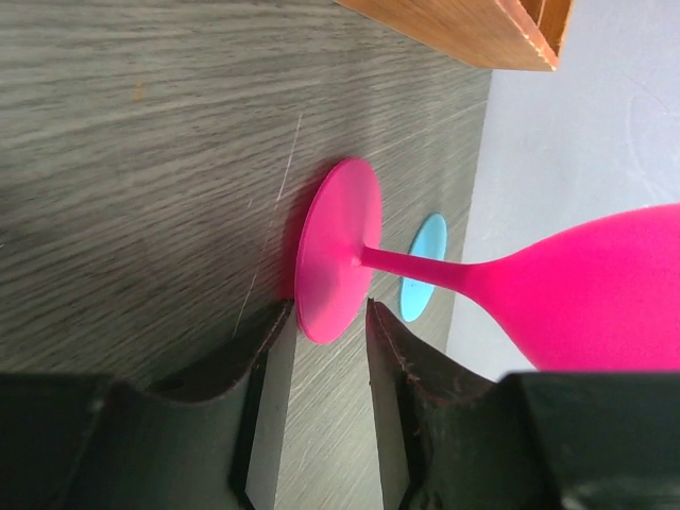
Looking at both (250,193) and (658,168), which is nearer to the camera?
(250,193)

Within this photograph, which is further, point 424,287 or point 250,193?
point 424,287

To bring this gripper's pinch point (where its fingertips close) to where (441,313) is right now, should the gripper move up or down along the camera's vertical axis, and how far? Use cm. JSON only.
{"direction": "down", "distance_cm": 3.0}

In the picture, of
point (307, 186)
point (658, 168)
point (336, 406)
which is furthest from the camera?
point (658, 168)

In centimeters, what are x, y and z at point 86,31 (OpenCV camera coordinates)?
(-4.4, -4.0, 7.3)

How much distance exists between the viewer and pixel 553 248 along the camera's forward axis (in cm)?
12.4

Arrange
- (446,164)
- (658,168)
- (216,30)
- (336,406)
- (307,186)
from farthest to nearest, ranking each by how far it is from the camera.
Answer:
(658,168) > (446,164) > (336,406) > (307,186) > (216,30)

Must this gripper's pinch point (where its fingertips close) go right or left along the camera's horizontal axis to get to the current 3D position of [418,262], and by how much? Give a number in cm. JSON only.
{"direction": "right", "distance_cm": 3.4}

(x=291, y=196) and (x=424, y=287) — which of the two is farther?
(x=424, y=287)

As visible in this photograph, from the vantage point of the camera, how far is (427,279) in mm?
155

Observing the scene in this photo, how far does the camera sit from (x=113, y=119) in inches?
3.19

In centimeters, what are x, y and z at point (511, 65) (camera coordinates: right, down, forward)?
(9.8, -10.8, 22.9)

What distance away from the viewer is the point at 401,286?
253 millimetres

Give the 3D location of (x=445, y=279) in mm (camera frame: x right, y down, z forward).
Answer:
(40, 7, 148)

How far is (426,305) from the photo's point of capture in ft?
1.029

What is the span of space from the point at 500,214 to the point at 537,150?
6.5cm

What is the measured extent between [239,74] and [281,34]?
19mm

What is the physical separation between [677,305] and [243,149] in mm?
116

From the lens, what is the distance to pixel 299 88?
126 millimetres

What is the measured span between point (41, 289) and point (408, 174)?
17.6 cm

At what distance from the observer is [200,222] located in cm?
10.7

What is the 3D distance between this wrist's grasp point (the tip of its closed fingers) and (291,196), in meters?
0.042

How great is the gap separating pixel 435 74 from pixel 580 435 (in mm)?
215

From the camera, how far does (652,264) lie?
105 millimetres

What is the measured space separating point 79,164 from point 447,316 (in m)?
0.359

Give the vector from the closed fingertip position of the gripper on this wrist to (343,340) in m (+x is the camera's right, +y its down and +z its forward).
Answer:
(0.007, 0.021, 0.053)

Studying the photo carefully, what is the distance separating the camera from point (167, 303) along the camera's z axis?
0.343 ft
